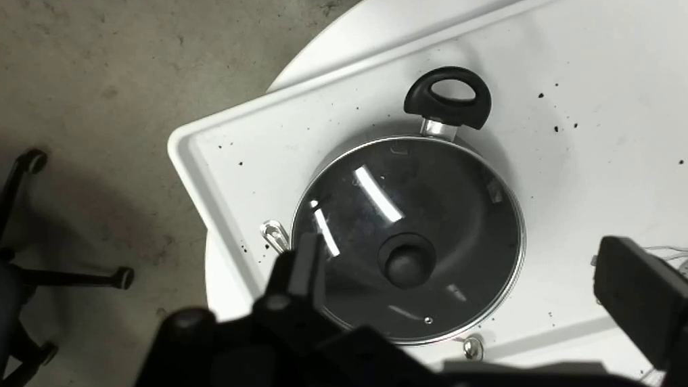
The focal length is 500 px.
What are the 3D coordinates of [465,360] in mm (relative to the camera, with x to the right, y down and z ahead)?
(178, 245, 720)

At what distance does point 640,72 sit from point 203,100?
1146 mm

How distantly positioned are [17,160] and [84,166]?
0.17m

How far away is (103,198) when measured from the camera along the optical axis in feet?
5.21

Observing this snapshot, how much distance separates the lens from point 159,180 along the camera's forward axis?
5.071 feet

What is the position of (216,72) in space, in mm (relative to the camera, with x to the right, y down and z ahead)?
(-352, -335, 1390)

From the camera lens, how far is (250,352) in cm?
11.1

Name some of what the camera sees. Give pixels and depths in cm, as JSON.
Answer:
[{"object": "lid", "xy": [452, 202], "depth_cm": 55.6}]

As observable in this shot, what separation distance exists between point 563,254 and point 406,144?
0.29 meters

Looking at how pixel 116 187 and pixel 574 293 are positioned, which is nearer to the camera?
pixel 574 293

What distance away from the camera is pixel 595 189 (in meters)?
0.61

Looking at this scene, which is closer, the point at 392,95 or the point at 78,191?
the point at 392,95

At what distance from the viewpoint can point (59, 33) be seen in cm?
138.9

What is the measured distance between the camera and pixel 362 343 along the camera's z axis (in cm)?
9.4

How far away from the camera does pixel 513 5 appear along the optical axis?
1.717ft

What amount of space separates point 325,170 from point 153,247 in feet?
4.20

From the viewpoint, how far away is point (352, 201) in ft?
1.87

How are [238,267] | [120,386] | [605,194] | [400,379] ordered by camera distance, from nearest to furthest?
[400,379], [605,194], [238,267], [120,386]
